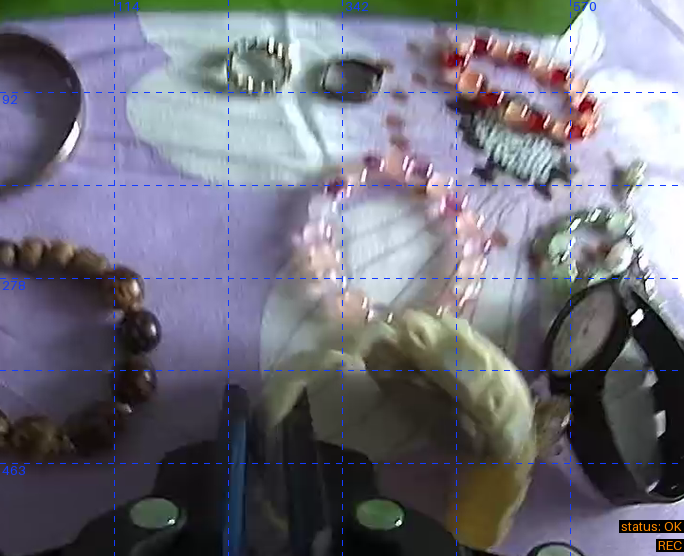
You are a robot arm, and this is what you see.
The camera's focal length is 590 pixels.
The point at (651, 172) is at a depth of 22.4 cm.
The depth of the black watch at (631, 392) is 17.8 cm.
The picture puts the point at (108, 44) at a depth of 16.9 cm.
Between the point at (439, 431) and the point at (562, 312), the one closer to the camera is the point at (439, 431).
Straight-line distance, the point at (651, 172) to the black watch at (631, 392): 10.1 cm.
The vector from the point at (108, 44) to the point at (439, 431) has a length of 15.4 cm.
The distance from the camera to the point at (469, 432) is 12.4 cm.
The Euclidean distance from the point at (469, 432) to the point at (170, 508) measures 7.1 cm.
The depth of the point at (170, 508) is 7.7 cm.
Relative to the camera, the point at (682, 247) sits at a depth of 21.3 cm.
